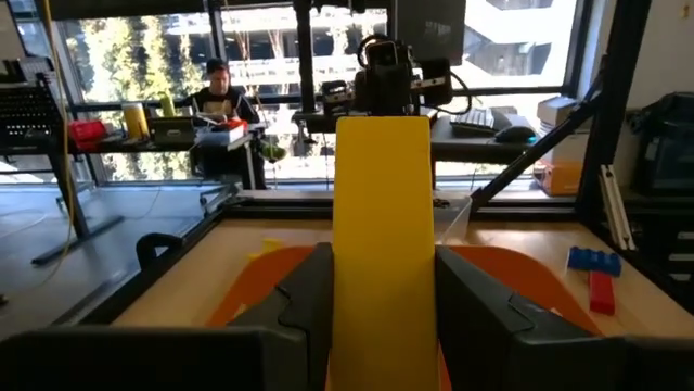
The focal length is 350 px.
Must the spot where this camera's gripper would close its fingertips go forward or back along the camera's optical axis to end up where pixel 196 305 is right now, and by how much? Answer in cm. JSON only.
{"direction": "forward", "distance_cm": 36.4}

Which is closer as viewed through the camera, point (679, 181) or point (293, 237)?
point (293, 237)

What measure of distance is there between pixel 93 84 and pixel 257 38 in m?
1.763

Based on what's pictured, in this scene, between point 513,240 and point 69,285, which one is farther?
point 69,285

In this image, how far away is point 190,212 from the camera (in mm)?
3168

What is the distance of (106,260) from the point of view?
240.1cm

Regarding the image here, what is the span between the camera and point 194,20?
3247 mm

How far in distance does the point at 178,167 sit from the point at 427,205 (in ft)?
12.705

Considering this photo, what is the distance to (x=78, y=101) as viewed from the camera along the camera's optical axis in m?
3.564

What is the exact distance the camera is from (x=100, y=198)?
11.583ft

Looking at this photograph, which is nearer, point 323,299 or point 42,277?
point 323,299

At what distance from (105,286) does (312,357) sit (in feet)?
8.380

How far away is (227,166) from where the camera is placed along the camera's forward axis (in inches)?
92.32

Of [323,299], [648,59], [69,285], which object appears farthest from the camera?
[648,59]

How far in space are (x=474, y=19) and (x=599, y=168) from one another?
10.144 ft

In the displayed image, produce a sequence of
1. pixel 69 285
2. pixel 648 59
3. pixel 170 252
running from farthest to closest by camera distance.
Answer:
pixel 648 59, pixel 69 285, pixel 170 252

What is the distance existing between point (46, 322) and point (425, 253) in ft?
7.987

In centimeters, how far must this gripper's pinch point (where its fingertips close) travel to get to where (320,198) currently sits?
68.5

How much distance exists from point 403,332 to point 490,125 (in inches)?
45.96

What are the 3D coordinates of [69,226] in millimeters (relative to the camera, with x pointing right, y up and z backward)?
(-2187, -216, -2705)

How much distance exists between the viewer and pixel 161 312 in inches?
18.20

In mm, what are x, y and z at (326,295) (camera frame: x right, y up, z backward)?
(-5, -22, -81)

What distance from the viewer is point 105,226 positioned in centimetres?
288.6

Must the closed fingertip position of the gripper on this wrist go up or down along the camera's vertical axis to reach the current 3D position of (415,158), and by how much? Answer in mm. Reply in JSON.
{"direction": "up", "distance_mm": 31}

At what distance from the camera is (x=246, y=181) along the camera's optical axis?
242.7 centimetres

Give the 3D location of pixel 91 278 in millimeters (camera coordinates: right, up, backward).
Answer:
(-1628, -502, -2183)

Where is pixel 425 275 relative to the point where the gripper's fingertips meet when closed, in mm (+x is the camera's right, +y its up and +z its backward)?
(11, -2, 14)
